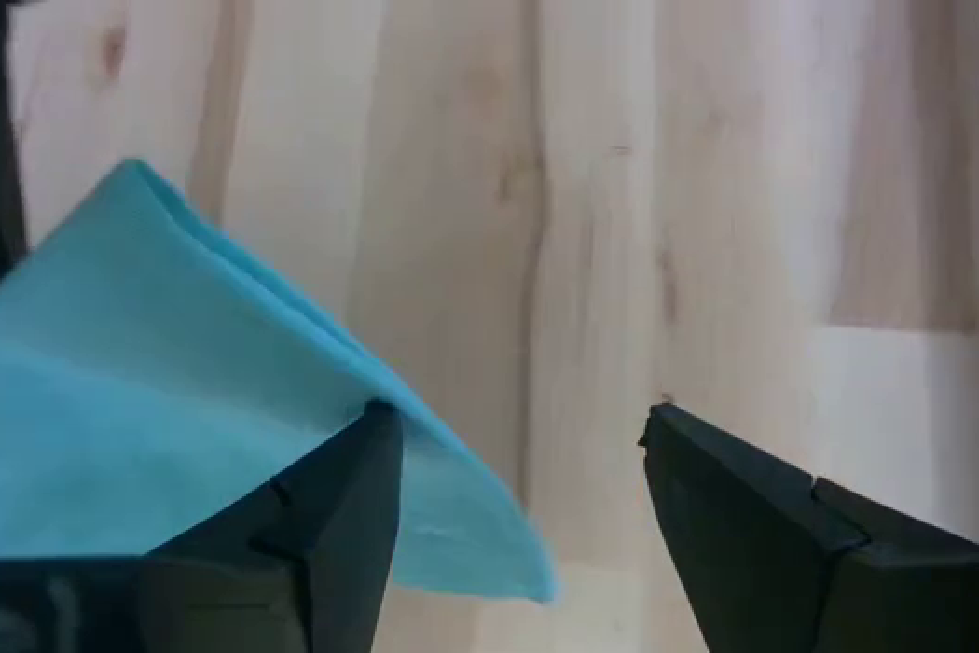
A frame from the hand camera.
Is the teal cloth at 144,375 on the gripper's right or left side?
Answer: The teal cloth at 144,375? left.
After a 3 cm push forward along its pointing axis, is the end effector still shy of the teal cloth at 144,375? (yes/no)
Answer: no
